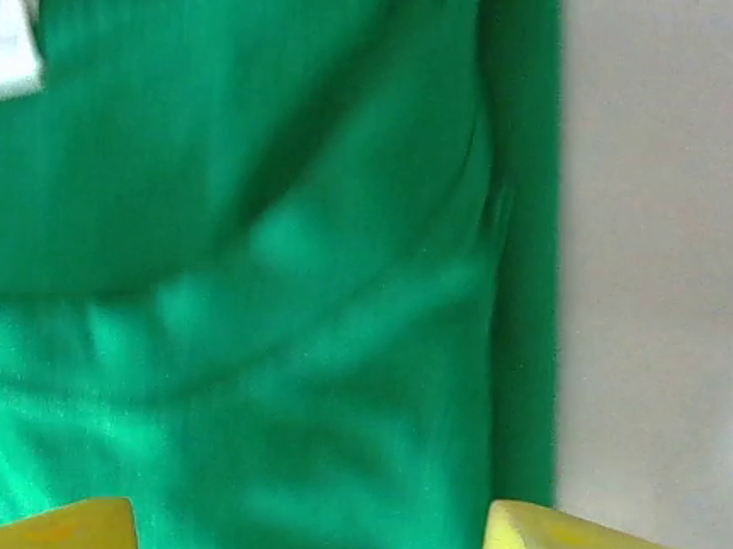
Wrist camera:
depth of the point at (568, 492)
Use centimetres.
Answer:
Looks like 13.3 centimetres.
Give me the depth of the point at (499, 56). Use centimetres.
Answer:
Maybe 11.2 centimetres.
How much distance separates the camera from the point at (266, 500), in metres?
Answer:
It's roughly 0.132 metres from the lens.
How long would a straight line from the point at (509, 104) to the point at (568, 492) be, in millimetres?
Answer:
roughly 75 millimetres
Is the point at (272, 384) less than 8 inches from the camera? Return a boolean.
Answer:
true
